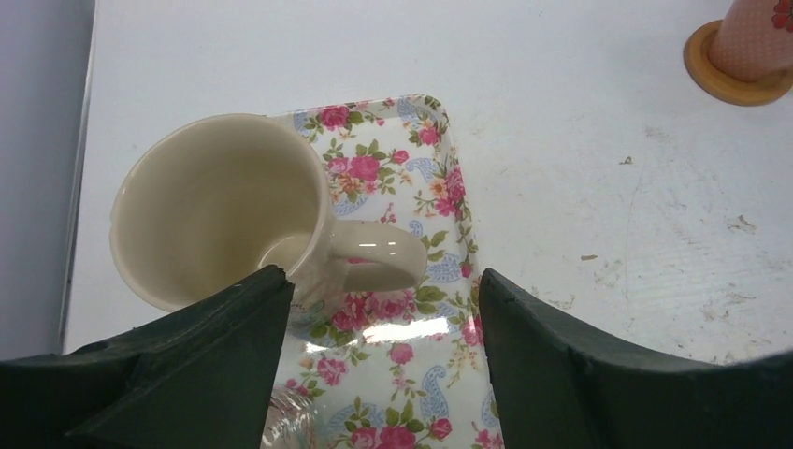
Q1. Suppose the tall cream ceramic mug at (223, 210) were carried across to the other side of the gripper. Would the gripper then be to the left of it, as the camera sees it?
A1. Yes

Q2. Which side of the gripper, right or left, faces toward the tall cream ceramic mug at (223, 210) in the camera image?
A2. Left

